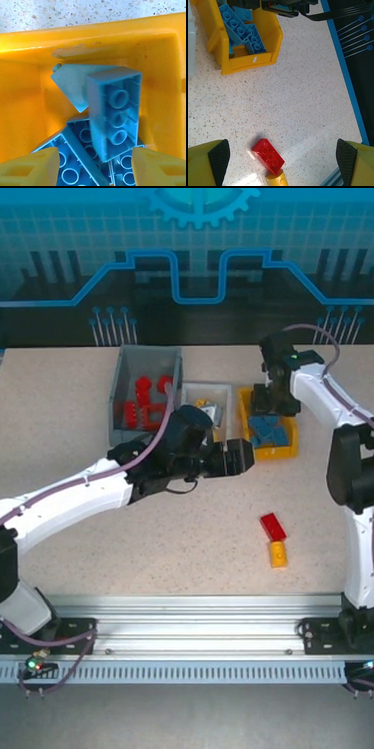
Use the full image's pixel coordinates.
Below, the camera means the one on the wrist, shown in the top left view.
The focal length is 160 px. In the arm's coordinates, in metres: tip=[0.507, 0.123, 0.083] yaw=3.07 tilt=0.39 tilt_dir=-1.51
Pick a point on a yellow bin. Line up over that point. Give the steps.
Yellow bin: at (5, 99)
Where the gripper would land: (96, 141)
Offset right in the image ≈ -0.060 m
Offset up in the image ≈ 0.033 m
Image right, in the arm's axes = (cos(yaw), sin(yaw)) = (cos(3.07), sin(3.07)) = (-0.997, 0.072)
Image up, in the arm's axes = (-sin(yaw), cos(yaw)) = (-0.072, -0.997)
Move = offset right × image right + offset up × image up = -0.060 × (-0.997, 0.072) + 0.033 × (-0.072, -0.997) = (0.057, -0.037) m
Goal = tip + move = (0.507, 0.123) + (0.057, -0.037) = (0.564, 0.086) m
Length of the move = √(0.057² + (-0.037)²) = 0.068 m
Lined up before the move (within 0.02 m)? 0.068 ≥ 0.02, so no
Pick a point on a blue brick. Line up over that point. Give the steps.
Blue brick: at (113, 111)
Where the gripper would land: (96, 141)
Offset right in the image ≈ 0.011 m
Offset up in the image ≈ 0.025 m
Image right, in the arm's axes = (cos(yaw), sin(yaw)) = (cos(3.07), sin(3.07)) = (-0.997, 0.072)
Image up, in the arm's axes = (-sin(yaw), cos(yaw)) = (-0.072, -0.997)
Move = offset right × image right + offset up × image up = 0.011 × (-0.997, 0.072) + 0.025 × (-0.072, -0.997) = (-0.013, -0.024) m
Goal = tip + move = (0.507, 0.123) + (-0.013, -0.024) = (0.494, 0.099) m
Length of the move = √((-0.013)² + (-0.024)²) = 0.027 m
Lined up before the move (within 0.02 m)? 0.027 ≥ 0.02, so no
